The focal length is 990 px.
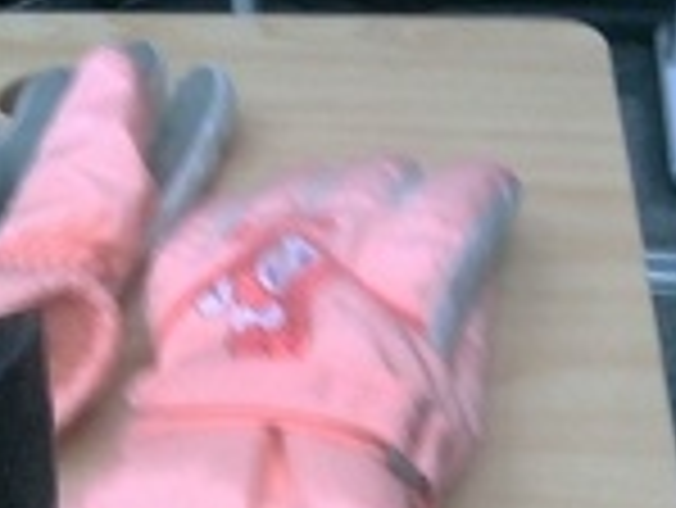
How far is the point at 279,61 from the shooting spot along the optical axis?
1.534ft

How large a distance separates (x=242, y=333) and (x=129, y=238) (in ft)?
0.227

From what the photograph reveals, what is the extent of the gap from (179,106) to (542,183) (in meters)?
0.140

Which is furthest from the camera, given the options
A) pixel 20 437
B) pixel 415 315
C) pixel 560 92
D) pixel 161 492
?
pixel 560 92

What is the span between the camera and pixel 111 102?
33.3cm

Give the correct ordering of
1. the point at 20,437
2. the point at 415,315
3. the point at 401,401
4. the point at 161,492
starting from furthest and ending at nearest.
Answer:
1. the point at 415,315
2. the point at 401,401
3. the point at 161,492
4. the point at 20,437

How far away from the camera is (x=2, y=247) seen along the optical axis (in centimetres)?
29.2

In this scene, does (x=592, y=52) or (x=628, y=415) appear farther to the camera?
(x=592, y=52)

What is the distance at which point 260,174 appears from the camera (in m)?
0.391

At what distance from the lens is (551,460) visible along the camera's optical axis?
26.9cm

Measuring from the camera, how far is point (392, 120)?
0.420 meters

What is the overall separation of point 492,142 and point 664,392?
0.478 ft

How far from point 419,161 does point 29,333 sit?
1.024ft

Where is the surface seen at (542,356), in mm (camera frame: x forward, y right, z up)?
(303, 63, -32)

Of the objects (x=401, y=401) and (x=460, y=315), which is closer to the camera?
(x=401, y=401)

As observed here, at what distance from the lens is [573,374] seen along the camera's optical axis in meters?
0.295

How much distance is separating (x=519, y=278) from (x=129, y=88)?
0.147 metres

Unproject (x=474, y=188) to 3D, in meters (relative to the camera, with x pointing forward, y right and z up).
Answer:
(0.296, 0.040, 0.019)

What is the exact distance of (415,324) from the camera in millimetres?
250

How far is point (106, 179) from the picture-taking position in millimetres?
308

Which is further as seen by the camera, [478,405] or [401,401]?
[478,405]

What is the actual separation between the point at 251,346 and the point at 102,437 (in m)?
0.071

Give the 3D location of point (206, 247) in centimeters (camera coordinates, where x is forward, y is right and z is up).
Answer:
(28.5, -3.8, 0.2)
